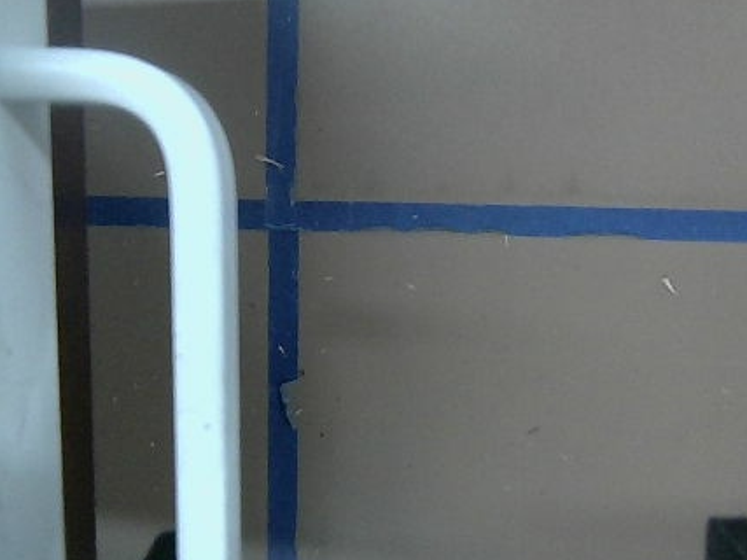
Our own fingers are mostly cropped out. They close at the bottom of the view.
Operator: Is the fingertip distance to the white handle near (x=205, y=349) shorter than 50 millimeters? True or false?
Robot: False
